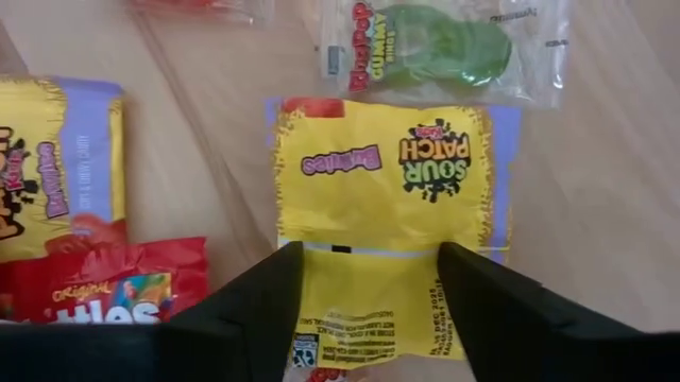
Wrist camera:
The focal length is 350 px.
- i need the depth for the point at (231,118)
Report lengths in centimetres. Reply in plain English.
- Around 11.4 cm.
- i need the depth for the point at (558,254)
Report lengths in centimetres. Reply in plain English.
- Depth: 10.8 cm.
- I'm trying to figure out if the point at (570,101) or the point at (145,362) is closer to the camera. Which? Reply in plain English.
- The point at (145,362), by the look of it.
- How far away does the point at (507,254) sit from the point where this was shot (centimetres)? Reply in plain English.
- It's 10.7 cm away.
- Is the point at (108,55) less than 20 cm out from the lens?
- Yes.
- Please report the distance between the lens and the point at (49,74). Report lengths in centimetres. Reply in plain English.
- Roughly 11.6 cm from the viewpoint.
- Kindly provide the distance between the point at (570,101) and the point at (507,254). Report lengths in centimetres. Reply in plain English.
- 5.2 cm
